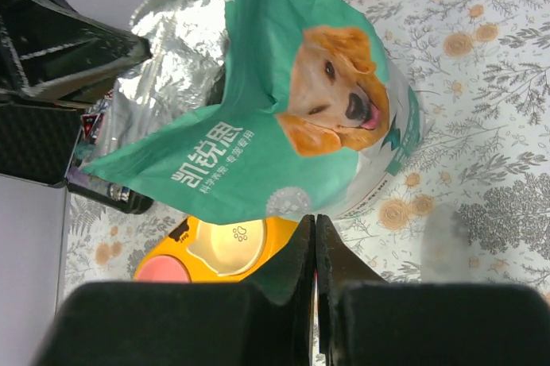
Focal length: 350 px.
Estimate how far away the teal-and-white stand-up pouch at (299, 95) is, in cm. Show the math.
Real span ≈ 20.0 cm
Edge pixels: (202, 220), (362, 15)
Span in pixels = √((362 - 202)² + (220 - 15)²) = 260 px
Depth = focal length × real span / span in pixels = 350 × 20.0 / 260 = 26.9 cm
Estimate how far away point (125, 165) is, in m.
0.219
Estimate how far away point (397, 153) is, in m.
0.401
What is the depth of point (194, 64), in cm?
22.1
